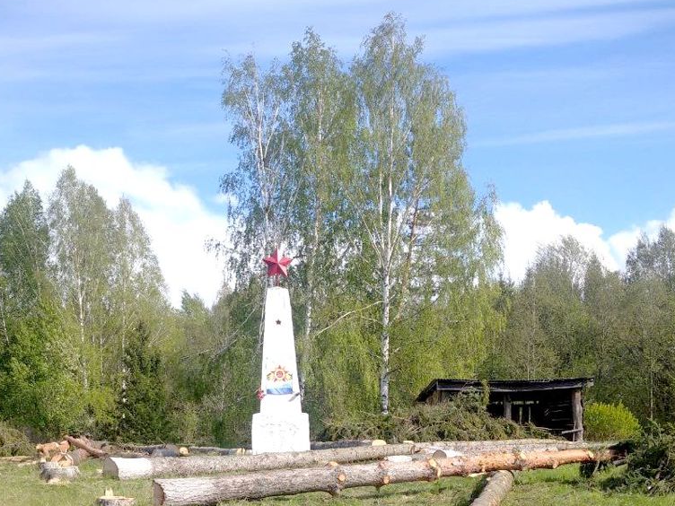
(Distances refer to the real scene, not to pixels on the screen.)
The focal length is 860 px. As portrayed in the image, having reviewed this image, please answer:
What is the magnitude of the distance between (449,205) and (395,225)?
6.31ft

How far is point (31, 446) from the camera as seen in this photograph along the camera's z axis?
21731mm

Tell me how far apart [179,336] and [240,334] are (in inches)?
703

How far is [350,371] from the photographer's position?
27.3m

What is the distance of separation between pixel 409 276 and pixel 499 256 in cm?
319

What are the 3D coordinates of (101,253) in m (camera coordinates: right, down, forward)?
(-10.82, 0.02, 39.56)

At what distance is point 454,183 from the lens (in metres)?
28.9

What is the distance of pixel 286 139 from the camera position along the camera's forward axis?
2917cm

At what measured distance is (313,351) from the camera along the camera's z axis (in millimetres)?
26605

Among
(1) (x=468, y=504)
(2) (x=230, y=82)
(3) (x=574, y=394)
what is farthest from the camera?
(2) (x=230, y=82)

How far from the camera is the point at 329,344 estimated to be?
2676 centimetres

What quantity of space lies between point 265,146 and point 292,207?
94.9 inches

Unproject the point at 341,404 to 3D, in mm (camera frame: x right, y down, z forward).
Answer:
(128, 4756, 27028)

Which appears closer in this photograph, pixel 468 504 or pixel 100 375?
pixel 468 504

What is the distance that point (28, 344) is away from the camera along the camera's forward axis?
116ft

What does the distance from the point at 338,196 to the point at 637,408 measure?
656 inches

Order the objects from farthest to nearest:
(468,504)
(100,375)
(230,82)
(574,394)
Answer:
(100,375) > (230,82) > (574,394) > (468,504)

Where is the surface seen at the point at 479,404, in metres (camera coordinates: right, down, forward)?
(3.73, 3.96, 22.51)

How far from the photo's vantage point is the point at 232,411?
29.2 m

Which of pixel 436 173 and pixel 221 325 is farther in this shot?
pixel 221 325

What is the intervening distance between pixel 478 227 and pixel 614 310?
53.8 feet

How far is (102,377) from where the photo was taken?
3876 cm

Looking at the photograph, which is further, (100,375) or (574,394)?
(100,375)
